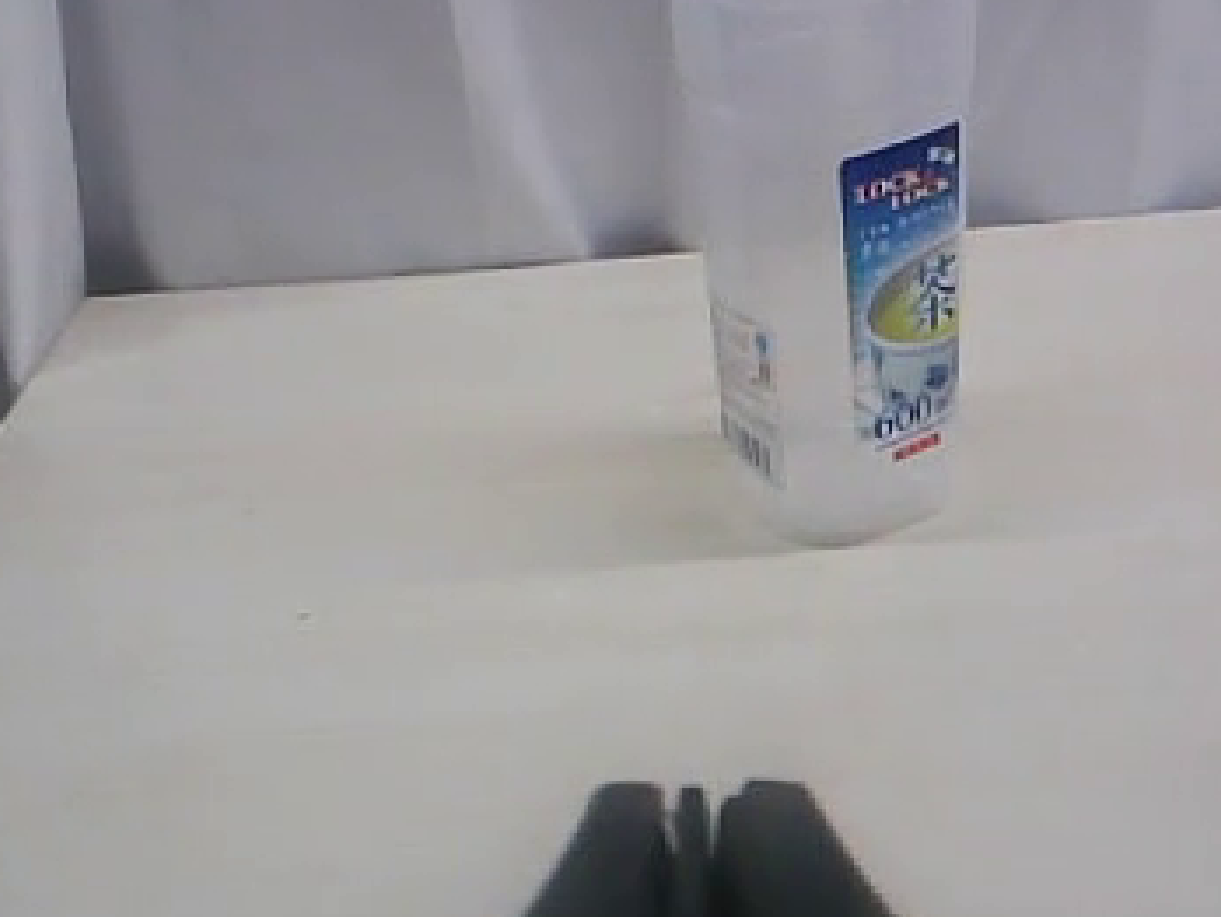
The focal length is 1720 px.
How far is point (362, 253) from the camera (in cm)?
68.4
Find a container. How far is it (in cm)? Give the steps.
Location: (830, 201)
Edge pixels: (695, 205), (964, 220)
Size in pixels = √((964 - 695)² + (220 - 205)²) = 269 px
True size ≈ 7.2 cm
Depth = focal length · true size / size in pixels = 1720 · 7.2 / 269 = 46.0 cm
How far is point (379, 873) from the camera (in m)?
0.396
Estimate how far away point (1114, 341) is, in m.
0.592
